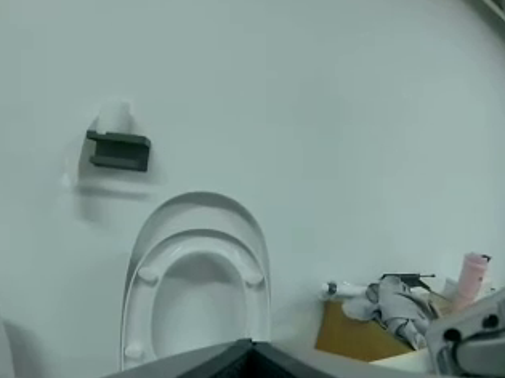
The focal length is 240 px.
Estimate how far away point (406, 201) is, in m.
0.964
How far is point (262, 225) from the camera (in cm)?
84.0
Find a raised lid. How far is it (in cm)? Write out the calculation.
Pixel: (197, 269)
Edges: (125, 281), (267, 277)
Apparent span = sqrt((267 - 125)^2 + (281 - 277)^2) = 142 px
Physical span: about 33.1 cm
Distance from the camera = focal length * physical span / apparent span = 240 * 33.1 / 142 = 55.9 cm
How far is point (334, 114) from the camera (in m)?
0.831
